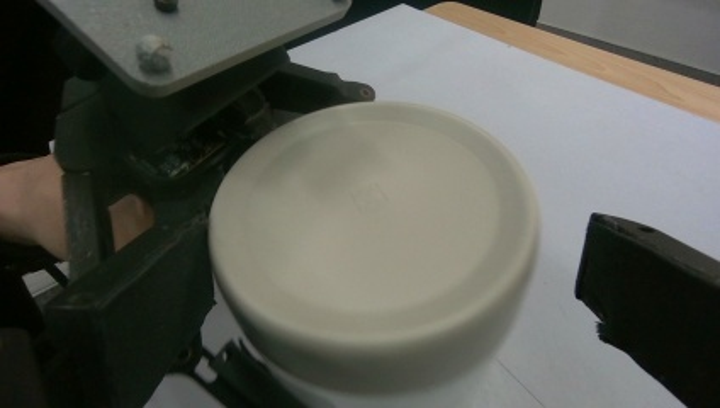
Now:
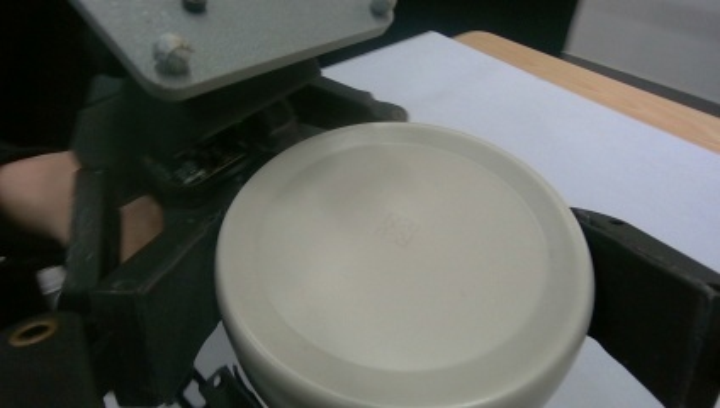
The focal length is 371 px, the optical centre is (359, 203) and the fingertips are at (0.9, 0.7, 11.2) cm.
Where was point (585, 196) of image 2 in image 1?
[553, 154]
